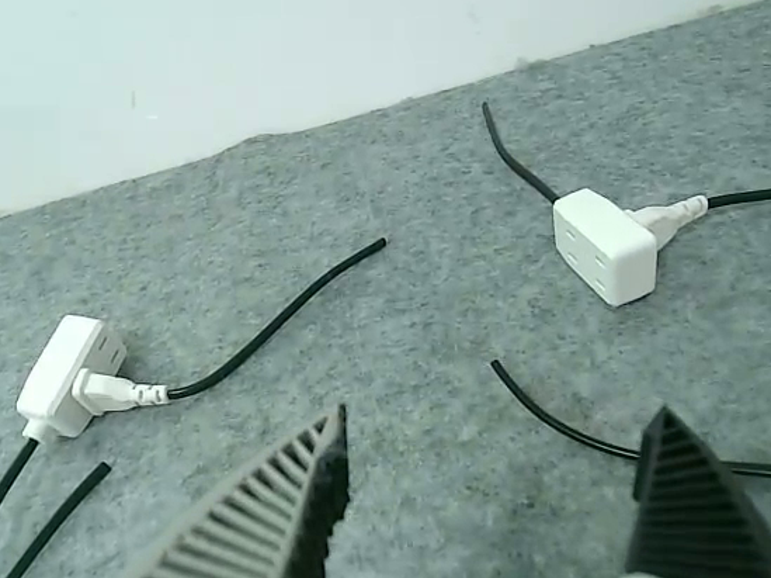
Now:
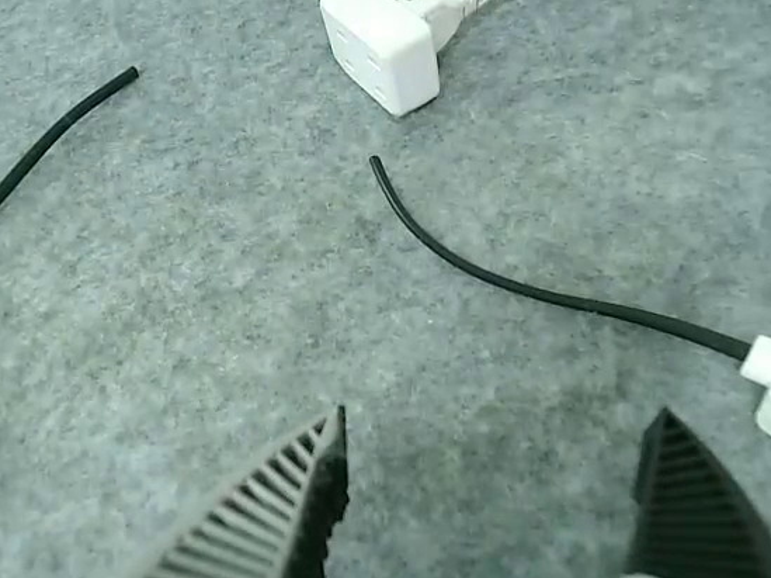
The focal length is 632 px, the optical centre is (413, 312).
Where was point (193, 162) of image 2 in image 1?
[427, 323]
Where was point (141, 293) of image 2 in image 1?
[376, 431]
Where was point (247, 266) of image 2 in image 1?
[470, 423]
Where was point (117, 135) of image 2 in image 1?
[364, 293]
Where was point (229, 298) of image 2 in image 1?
[452, 448]
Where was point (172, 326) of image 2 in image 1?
[401, 466]
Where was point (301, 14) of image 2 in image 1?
[526, 207]
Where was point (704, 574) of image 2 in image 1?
on the gripper
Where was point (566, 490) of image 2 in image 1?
out of view
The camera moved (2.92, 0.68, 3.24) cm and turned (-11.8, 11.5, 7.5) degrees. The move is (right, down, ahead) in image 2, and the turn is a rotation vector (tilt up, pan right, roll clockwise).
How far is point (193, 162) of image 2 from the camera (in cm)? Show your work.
Match in image 1: (427, 323)
Lens distortion: small
With the camera's turn undone = (427, 323) rotated by (11.8, -11.5, -7.5) degrees = (291, 197)
Shift in x = 291 - 193 = 98 px
Pixels from centre = 291 - 413 = -122 px
Depth = (focal length · move right - pixels from centre · move ahead) / shift = (632 · 2.92 - (-122) · 3.24) / 98 = (1845.44 - (-395.28)) / 98 = 2240.72 / 98 = 22.9 cm
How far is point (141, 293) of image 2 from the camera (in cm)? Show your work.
Match in image 1: (376, 431)
Lens distortion: small
With the camera's turn undone = (376, 431) rotated by (11.8, -11.5, -7.5) degrees = (255, 313)
Shift in x = 255 - 141 = 114 px
Pixels from centre = 255 - 413 = -158 px
Depth = (focal length · move right - pixels from centre · move ahead) / shift = (632 · 2.92 - (-158) · 3.24) / 114 = (1845.44 - (-511.92)) / 114 = 2357.36 / 114 = 20.7 cm
